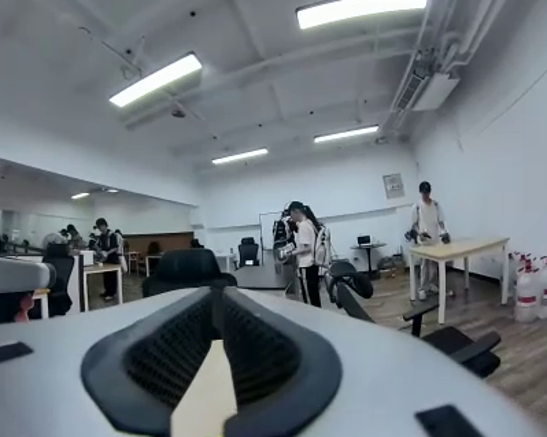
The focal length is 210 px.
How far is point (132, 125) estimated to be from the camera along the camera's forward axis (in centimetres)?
322.1

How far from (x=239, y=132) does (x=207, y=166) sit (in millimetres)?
1803

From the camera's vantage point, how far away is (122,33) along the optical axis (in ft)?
4.87

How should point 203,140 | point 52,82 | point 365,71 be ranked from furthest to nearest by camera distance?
point 203,140 → point 365,71 → point 52,82

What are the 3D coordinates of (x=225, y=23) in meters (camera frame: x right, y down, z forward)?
(-0.463, -2.467, 1.900)

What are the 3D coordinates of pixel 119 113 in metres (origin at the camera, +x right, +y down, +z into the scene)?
(-2.865, -2.002, 2.880)

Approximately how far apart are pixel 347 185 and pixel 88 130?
584.1cm

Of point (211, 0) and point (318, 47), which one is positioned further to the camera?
point (318, 47)

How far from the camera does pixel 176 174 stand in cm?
491.8

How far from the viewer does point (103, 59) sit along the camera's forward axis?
1694mm

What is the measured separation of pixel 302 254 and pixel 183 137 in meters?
3.86

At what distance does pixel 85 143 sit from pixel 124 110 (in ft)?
3.32

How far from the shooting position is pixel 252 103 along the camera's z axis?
141.63 inches

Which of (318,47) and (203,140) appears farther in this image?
(203,140)

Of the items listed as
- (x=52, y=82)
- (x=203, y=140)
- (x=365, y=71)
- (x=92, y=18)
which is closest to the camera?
(x=92, y=18)

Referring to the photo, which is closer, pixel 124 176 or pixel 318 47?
pixel 318 47

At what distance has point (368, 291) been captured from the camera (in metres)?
0.89

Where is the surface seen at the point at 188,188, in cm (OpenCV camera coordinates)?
(-236.8, -82.4, 541.0)

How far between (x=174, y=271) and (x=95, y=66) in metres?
3.23

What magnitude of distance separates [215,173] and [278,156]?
1990mm

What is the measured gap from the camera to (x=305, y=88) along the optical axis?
335.0 centimetres

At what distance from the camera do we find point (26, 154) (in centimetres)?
141.5

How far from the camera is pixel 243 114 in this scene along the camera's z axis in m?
3.88
